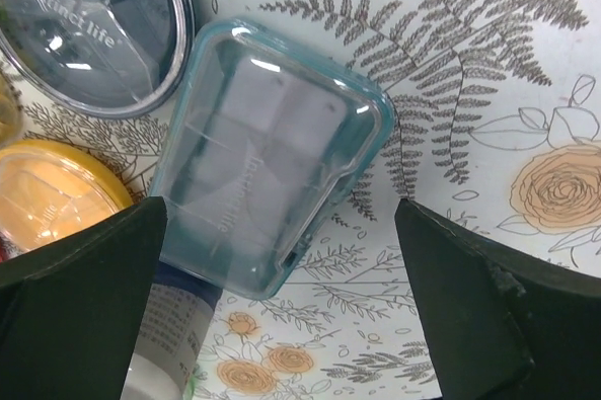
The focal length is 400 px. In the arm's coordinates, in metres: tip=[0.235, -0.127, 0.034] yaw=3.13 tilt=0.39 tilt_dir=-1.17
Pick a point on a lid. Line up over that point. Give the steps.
Lid: at (278, 129)
Going straight down, the gripper lands at: (289, 180)
Offset right in the picture ≈ -0.004 m
Offset up in the picture ≈ 0.024 m
Picture right, in the arm's axes = (cos(yaw), sin(yaw)) = (cos(3.13), sin(3.13)) = (-1.000, 0.012)
Picture up, in the arm's axes = (-sin(yaw), cos(yaw)) = (-0.012, -1.000)
Move = offset right × picture right + offset up × picture up = -0.004 × (-1.000, 0.012) + 0.024 × (-0.012, -1.000) = (0.004, -0.024) m
Goal = tip + move = (0.235, -0.127) + (0.004, -0.024) = (0.239, -0.151) m
Length of the move = √(0.004² + (-0.024)²) = 0.024 m
Lined up before moving (within 0.02 m)? 0.024 ≥ 0.02, so no
